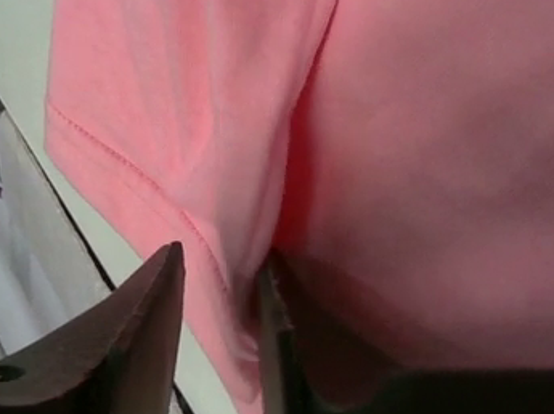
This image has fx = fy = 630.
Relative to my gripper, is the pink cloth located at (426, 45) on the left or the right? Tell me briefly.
Right, I think.
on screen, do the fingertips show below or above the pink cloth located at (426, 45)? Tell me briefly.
In the camera image, the fingertips are below the pink cloth located at (426, 45).
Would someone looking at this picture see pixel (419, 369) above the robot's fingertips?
No.
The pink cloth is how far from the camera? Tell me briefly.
9.5 cm from the camera.
